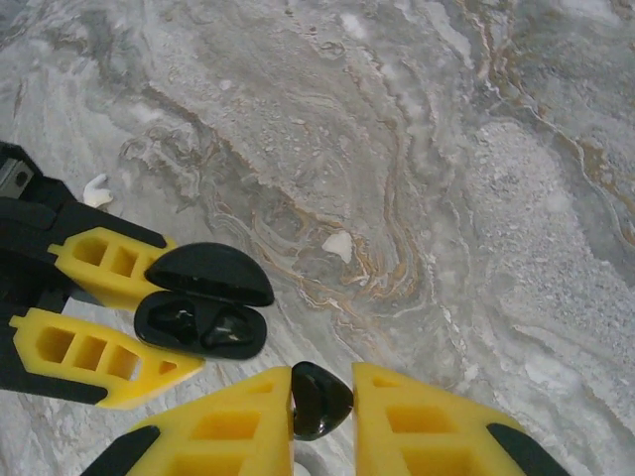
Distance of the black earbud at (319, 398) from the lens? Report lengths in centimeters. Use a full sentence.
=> The z-distance from the camera to the black earbud at (319, 398) is 9.0 centimeters.
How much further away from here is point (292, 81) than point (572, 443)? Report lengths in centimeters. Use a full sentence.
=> Point (292, 81) is farther from the camera than point (572, 443) by 12.1 centimeters.
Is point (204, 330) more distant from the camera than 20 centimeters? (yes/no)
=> No
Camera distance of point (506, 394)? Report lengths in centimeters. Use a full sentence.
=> The depth of point (506, 394) is 19.6 centimeters.
